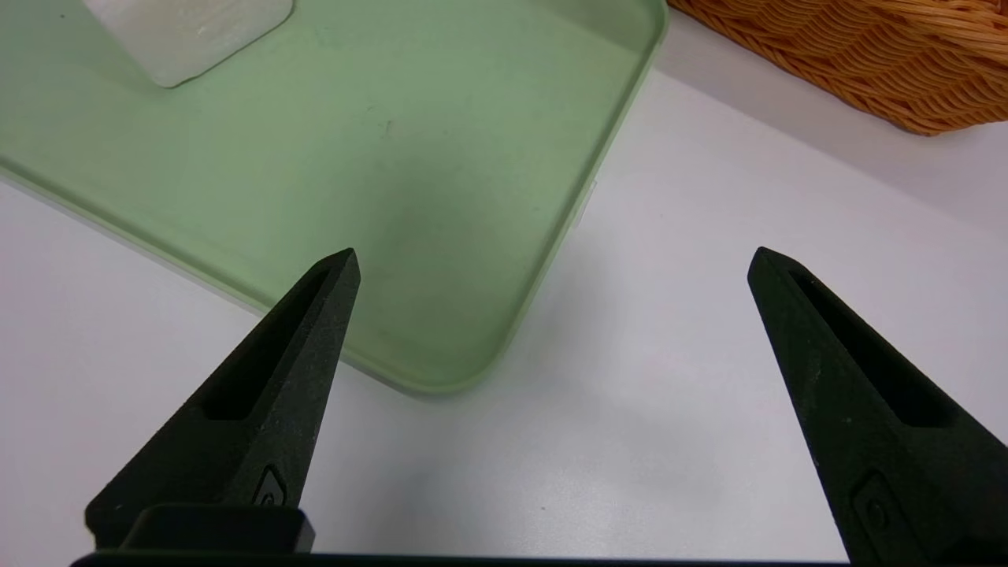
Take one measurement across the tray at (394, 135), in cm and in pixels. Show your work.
True span ≈ 25.7 cm
Edges: (49, 196), (585, 196)
Span in pixels = 585 - 49 = 536 px
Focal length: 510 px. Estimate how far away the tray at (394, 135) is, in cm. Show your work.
Distance = focal length * true span / span in pixels = 510 * 25.7 / 536 = 24.5 cm
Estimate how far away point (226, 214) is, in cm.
24.7
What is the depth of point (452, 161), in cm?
26.4
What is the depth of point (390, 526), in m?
0.22
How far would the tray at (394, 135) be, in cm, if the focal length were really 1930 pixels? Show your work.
Distance = focal length * true span / span in pixels = 1930 * 25.7 / 536 = 92.5 cm
